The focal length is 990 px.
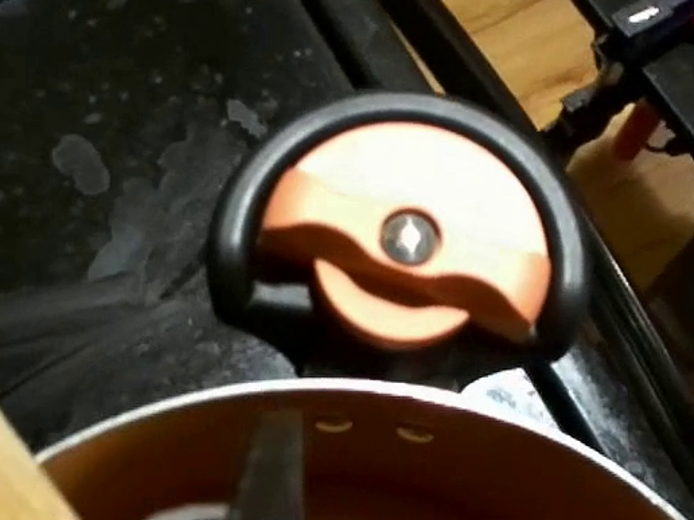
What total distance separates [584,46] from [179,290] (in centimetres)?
126.0

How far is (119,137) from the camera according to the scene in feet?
1.287

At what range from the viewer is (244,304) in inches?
8.39

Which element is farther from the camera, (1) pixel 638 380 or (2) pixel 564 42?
(2) pixel 564 42

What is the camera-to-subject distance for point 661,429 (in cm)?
37.9

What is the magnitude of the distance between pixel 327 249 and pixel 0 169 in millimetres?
221

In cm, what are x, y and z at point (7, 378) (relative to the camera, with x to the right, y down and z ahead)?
(-11.9, 4.2, 34.9)

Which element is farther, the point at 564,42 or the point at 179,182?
the point at 564,42

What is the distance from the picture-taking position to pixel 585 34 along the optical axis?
151.6cm

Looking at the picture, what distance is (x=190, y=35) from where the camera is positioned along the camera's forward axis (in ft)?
1.359

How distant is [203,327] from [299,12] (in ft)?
0.472

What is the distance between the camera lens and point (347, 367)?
22.0cm

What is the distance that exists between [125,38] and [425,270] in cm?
25.3

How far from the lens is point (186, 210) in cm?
38.1

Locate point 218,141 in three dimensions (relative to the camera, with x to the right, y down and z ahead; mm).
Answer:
(-50, -46, 396)

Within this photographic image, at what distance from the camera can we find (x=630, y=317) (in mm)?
407

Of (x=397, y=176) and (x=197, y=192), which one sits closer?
(x=397, y=176)
